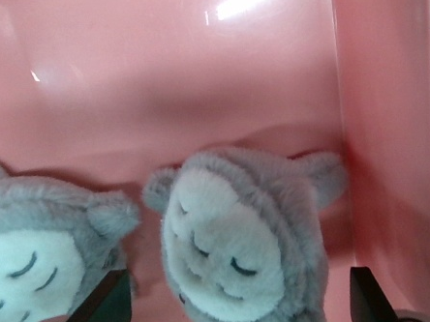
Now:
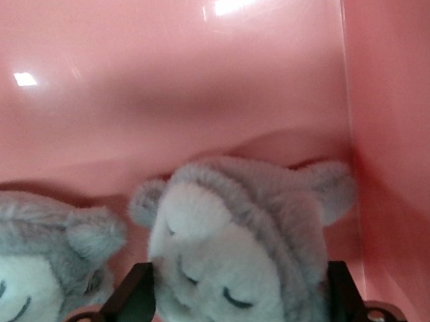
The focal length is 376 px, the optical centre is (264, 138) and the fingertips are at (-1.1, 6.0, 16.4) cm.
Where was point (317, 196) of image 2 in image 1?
[312, 182]
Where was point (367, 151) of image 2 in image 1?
[356, 143]
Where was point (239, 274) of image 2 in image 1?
[245, 246]
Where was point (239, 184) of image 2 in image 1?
[244, 170]
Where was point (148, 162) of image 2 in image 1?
[159, 153]
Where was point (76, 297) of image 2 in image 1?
[95, 270]
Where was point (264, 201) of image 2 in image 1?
[266, 185]
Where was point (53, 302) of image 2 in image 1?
[77, 273]
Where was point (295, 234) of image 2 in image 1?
[293, 212]
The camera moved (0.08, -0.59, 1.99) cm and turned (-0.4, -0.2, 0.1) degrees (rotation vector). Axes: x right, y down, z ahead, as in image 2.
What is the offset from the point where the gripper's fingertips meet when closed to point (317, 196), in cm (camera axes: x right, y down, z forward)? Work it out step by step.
In image 1: (312, 182)
Lens distortion: small
Corrected for the turn = (312, 182) rotated by (0.4, 0.2, -0.1) degrees = (313, 179)
Disparity in y = 179 - 196 = -17 px
Pixels from centre = 179 - 138 = 41 px
Depth = (focal length * move down - pixels from centre * move ahead) / disparity = (376 * (-0.59) - 41 * 1.99) / (-17) = (-221.84 - 81.59) / (-17) = -303.43 / (-17) = 17.8 cm
Right of the camera = (x - centre x) * depth / focal length = (317 - 264) * 17.8 / 376 = 2.5 cm
Down from the camera = (y - centre y) * depth / focal length = (196 - 138) * 17.8 / 376 = 2.7 cm
From the fingertips = (right, down, depth) - fingertips = (2.5, 2.7, 17.8) - (-1.1, 6.0, 16.4) = (3.6, -3.3, 1.4) cm
Between the fingers? no
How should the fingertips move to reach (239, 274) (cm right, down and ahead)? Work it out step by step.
In image 1: (245, 246)
Lens distortion: small
Corrected for the turn = (245, 246) rotated by (0.4, 0.2, -0.1) degrees = (247, 243)
Disparity in y = 243 - 274 = -31 px
Pixels from centre = 243 - 138 = 105 px
Depth = (focal length * move down - pixels from centre * move ahead) / disparity = (376 * (-0.59) - 105 * 1.99) / (-31) = (-221.84 - 208.95) / (-31) = -430.79 / (-31) = 13.9 cm
Right of the camera = (x - centre x) * depth / focal length = (239 - 264) * 13.9 / 376 = -0.9 cm
Down from the camera = (y - centre y) * depth / focal length = (274 - 138) * 13.9 / 376 = 5.0 cm
From the fingertips = (right, down, depth) - fingertips = (-0.9, 5.0, 13.9) - (-1.1, 6.0, 16.4) = (0.2, -1.0, -2.5) cm
Between the fingers? maybe
